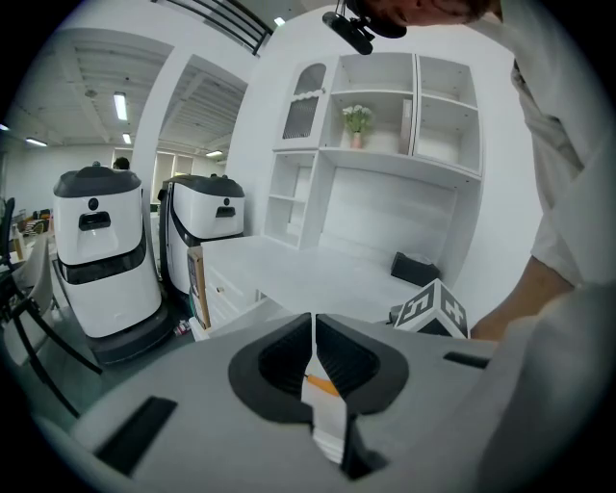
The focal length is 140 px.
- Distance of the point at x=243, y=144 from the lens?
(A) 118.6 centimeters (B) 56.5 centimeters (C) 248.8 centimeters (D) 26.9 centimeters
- (A) 118.6 centimeters
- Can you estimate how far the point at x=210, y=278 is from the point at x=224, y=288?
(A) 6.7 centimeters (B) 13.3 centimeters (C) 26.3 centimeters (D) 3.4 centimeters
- (B) 13.3 centimeters
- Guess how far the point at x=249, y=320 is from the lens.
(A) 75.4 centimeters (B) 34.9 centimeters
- (B) 34.9 centimeters
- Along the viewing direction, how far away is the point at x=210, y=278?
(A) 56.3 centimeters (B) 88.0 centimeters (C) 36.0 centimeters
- (A) 56.3 centimeters
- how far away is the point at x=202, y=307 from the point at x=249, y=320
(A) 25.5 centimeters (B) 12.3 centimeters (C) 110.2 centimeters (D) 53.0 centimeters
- (D) 53.0 centimeters
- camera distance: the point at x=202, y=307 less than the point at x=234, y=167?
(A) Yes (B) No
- (A) Yes
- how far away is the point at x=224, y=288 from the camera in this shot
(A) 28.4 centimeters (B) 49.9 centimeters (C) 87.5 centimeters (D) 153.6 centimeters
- (B) 49.9 centimeters
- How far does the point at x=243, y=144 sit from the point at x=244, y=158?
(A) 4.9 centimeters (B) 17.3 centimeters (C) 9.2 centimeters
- (B) 17.3 centimeters
